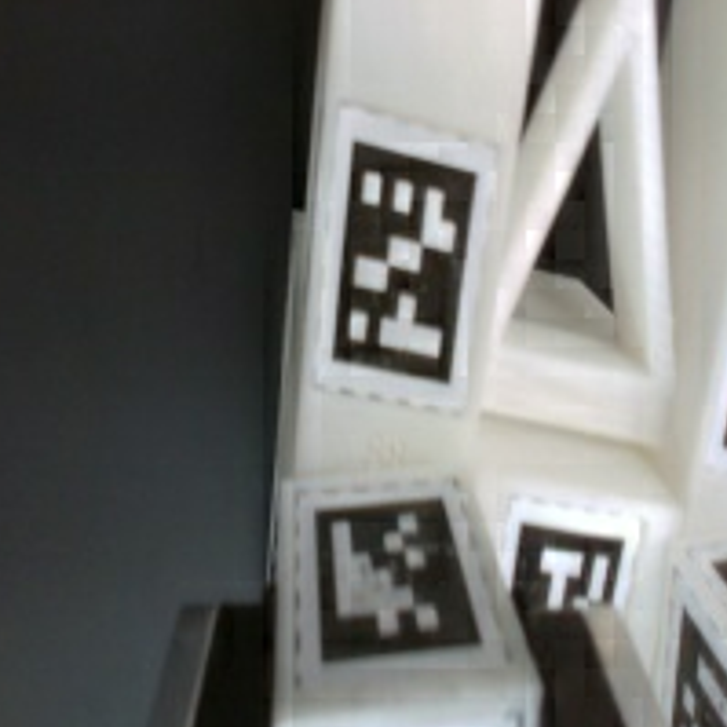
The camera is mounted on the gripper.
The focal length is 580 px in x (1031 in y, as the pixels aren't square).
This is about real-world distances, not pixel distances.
> Compute the norm of the vector from the spot at <615, 410> to the spot at <169, 619>. A rough figure will do.
16 cm
> Say the depth of the spot at <560, 151>. A rough figure will do.
10 cm
> For this image, determine the depth of the spot at <571, 458>. A rough figure will do.
11 cm
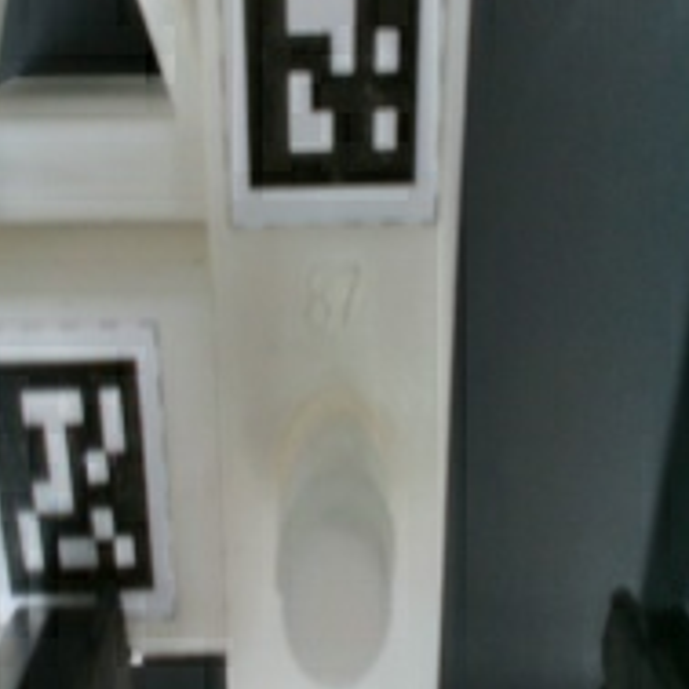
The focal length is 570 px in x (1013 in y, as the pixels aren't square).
> Compute the norm of the vector from the spot at <639, 413> to the spot at <410, 410>. A rough figure will do.
14 cm
> Say the depth of the spot at <424, 184>. A rough figure will do.
7 cm
> For this image, determine the depth of the spot at <344, 570>. A rough figure will do.
6 cm
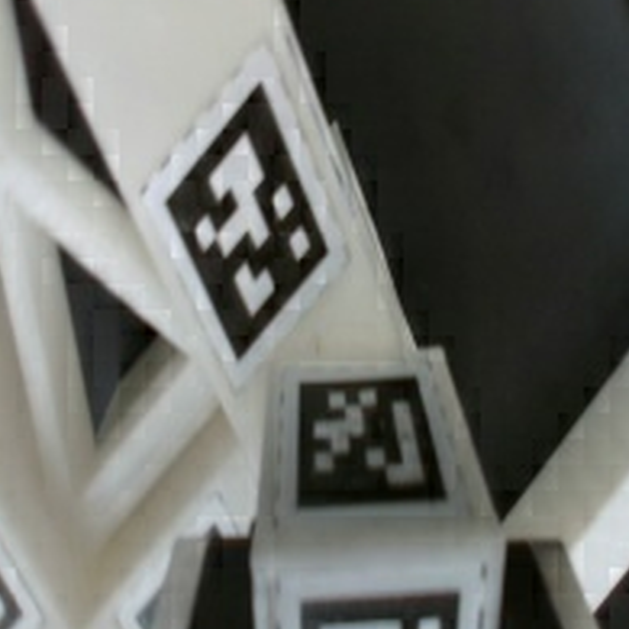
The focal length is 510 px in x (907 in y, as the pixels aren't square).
> Compute the norm of the vector from the spot at <98, 404> to the spot at <320, 340>. A rough figure will do.
13 cm
> Say the depth of the spot at <320, 340>. A rough figure will do.
11 cm
> For this image, determine the depth of the spot at <514, 343>. A rough figure will do.
20 cm
